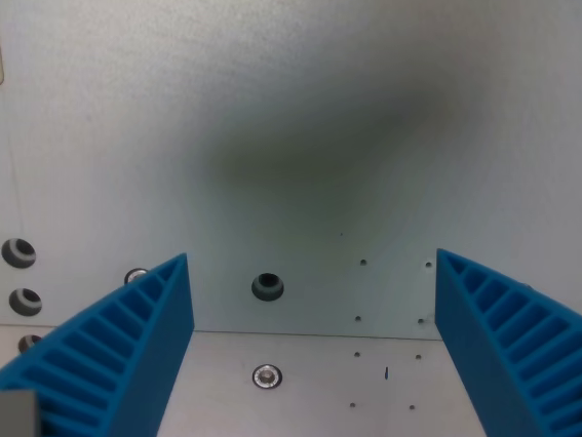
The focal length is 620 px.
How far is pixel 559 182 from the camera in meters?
0.273

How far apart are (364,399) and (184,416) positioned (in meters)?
0.095

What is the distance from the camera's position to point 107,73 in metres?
0.255

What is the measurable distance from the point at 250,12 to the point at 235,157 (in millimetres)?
60

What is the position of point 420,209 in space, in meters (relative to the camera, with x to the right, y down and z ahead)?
(0.058, -0.004, 0.279)

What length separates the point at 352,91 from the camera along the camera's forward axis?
0.843ft

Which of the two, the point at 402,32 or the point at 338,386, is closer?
the point at 402,32

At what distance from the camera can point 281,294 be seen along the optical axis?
11.74 inches

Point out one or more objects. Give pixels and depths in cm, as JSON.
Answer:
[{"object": "pale grey metal plate", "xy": [314, 124], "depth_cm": 26.3}, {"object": "silver screw", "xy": [268, 376], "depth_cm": 31.8}]

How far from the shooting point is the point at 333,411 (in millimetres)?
326

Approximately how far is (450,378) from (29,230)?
215 mm

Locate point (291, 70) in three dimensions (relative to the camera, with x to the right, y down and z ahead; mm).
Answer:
(0, -60, 253)

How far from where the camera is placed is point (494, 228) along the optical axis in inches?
11.11

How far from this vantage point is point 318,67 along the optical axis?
25.3cm

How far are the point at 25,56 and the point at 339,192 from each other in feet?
0.457

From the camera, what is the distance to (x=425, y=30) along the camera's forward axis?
24.6 centimetres

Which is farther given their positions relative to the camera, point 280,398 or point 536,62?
point 280,398
